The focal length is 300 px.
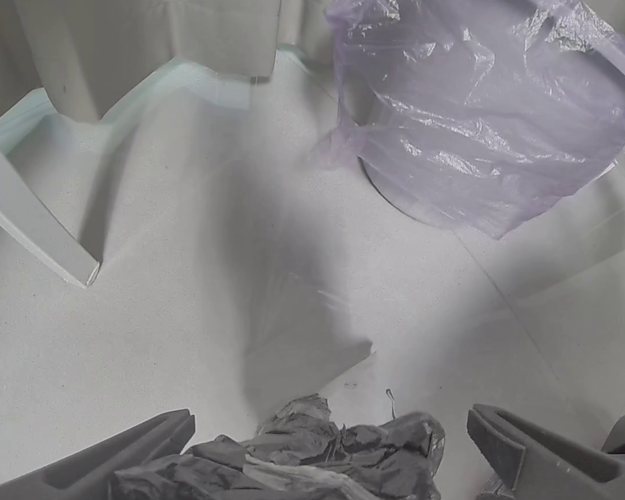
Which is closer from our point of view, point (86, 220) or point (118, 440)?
point (118, 440)

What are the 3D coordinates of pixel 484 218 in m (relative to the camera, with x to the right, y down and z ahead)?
(0.142, -0.027, 0.225)

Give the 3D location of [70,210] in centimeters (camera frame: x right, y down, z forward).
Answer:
(-24.3, -4.2, 25.1)

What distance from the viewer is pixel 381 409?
226 mm

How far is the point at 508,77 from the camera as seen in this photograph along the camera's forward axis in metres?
0.132

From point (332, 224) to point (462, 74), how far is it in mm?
185

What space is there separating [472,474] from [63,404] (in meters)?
0.357

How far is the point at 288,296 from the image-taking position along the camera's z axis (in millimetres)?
256

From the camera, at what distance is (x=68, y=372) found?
190 mm

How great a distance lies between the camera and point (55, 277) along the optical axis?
22.0cm

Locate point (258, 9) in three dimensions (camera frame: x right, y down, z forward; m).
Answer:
(-0.061, -0.266, 0.276)

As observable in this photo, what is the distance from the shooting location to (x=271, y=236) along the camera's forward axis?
0.918 feet

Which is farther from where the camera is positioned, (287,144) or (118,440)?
(287,144)

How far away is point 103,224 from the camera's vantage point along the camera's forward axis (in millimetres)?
252

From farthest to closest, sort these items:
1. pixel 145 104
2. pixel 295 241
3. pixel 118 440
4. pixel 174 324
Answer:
1. pixel 145 104
2. pixel 295 241
3. pixel 174 324
4. pixel 118 440

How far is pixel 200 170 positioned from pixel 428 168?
0.737ft

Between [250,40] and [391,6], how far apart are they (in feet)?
0.746

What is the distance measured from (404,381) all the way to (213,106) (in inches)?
14.79

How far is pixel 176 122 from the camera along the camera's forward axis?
0.326 meters

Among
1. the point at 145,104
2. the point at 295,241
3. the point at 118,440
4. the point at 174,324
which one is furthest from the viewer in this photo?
the point at 145,104

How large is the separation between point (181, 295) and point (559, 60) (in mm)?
311

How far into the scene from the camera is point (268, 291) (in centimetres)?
25.5

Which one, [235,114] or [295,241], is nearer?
[295,241]
